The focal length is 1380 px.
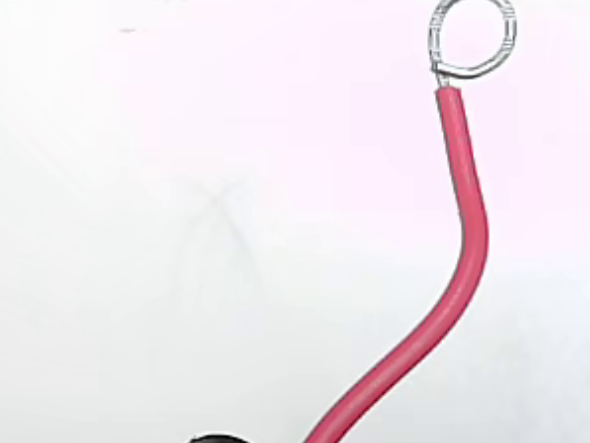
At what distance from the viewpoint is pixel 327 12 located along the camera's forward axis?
273 millimetres

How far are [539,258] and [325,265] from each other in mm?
39

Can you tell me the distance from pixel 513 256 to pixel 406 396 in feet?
0.11

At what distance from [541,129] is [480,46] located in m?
0.02

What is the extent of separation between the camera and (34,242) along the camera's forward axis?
10.09 inches

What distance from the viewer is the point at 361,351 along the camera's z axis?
244 millimetres

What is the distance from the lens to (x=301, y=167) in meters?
0.26

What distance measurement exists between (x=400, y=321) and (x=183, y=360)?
1.57 inches

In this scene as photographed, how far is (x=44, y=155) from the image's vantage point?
264 mm

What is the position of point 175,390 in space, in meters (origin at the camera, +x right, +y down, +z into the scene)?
(-0.022, 0.030, 0.243)

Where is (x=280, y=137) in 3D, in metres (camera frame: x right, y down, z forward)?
(-0.003, -0.016, 0.262)

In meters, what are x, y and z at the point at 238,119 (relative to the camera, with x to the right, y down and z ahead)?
(-0.011, -0.020, 0.264)

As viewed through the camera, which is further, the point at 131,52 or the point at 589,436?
the point at 131,52

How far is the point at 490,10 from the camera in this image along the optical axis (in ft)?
0.89

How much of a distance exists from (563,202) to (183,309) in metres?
0.07

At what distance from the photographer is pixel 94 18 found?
0.28 meters

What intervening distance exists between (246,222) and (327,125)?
0.083ft

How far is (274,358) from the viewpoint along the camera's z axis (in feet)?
0.80

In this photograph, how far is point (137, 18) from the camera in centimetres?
27.5
